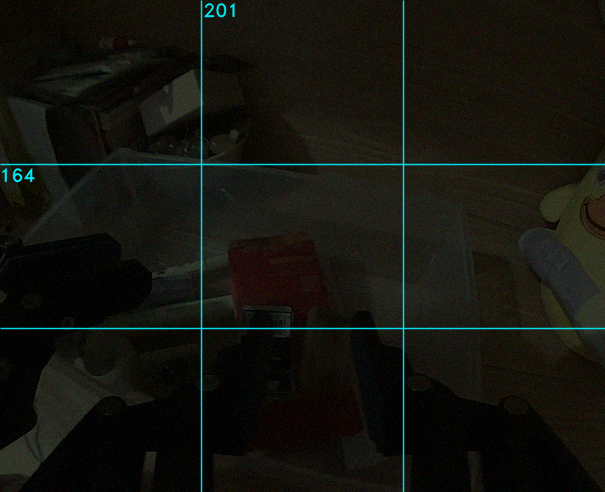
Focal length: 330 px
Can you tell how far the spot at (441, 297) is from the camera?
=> 178 millimeters
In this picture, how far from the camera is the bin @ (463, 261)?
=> 150 millimeters
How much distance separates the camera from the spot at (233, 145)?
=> 265 millimeters
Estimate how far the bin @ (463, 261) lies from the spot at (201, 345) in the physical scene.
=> 157 millimeters
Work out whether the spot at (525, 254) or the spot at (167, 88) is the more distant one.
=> The spot at (167, 88)
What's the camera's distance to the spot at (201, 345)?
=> 187 millimeters
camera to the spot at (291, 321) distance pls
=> 168 millimeters
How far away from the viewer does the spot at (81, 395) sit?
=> 162 millimeters
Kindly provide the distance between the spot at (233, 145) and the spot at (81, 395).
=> 228 millimeters
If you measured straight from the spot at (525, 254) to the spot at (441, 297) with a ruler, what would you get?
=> 82 millimeters
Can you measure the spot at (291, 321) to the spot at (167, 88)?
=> 215 millimeters
